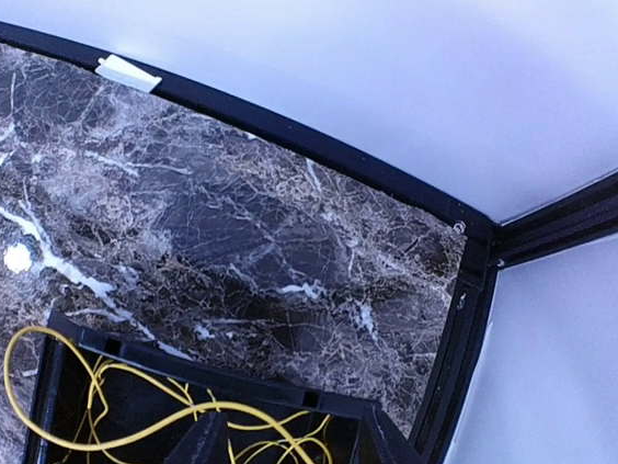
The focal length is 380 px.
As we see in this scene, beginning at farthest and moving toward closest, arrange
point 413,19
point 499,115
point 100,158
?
point 100,158 > point 499,115 > point 413,19

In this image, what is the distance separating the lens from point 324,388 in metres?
0.231

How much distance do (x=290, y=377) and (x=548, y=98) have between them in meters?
0.236

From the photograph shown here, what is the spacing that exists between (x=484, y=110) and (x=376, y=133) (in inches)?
3.53

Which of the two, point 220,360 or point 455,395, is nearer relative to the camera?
point 220,360

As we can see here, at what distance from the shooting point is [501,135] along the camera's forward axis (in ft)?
0.754

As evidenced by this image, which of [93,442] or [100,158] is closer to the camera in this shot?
[93,442]

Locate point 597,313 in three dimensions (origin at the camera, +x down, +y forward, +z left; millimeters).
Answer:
(56, 208, -205)

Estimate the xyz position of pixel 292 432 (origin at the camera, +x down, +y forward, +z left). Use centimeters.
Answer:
(12.5, 21.2, 1.0)

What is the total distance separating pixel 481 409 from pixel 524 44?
0.283m

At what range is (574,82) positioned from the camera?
0.166 meters

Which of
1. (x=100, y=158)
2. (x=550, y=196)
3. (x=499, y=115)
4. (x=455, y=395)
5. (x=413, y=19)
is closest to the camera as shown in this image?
(x=413, y=19)

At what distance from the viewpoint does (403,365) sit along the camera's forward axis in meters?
0.248

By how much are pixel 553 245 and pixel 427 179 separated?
123mm

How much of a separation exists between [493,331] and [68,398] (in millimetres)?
343

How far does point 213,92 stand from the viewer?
293 mm

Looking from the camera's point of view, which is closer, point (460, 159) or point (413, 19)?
point (413, 19)

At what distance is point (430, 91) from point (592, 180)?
0.467 feet

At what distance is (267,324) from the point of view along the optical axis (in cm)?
23.5

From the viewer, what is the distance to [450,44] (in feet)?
0.600

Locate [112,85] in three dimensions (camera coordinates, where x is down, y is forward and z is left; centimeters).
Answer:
(-11.7, 25.3, 15.4)

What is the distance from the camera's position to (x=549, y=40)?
15.1 cm

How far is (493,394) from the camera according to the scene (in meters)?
0.277
